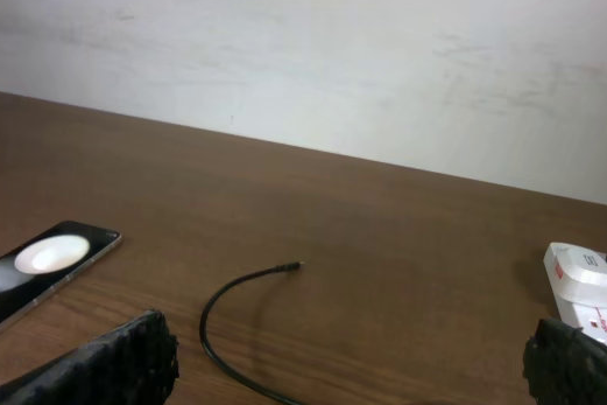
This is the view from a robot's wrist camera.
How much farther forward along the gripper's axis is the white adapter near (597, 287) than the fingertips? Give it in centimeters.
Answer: About 19.3 cm.
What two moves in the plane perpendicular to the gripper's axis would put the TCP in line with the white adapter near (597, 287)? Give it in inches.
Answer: Right 8.3 in; down 5.4 in.
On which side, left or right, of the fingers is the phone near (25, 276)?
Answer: Left.
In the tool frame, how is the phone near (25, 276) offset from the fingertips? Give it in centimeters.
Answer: Left 28.5 cm; down 12.7 cm; forward 19.1 cm.
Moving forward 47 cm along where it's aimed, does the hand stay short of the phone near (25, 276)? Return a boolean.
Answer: False
